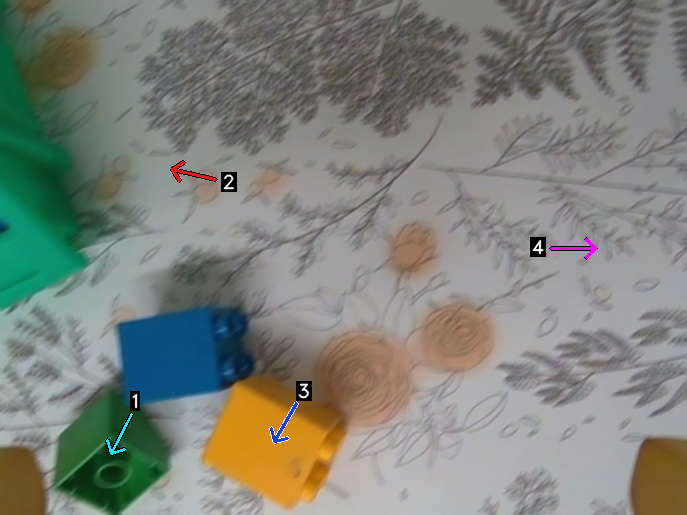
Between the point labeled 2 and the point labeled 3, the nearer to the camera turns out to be the point labeled 3.
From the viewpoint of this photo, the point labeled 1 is 23.3 centimeters away.
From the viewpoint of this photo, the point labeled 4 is 22.9 centimeters away.
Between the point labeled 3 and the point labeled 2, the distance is 12.7 centimeters.
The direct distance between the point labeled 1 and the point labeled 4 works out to 20.5 centimeters.
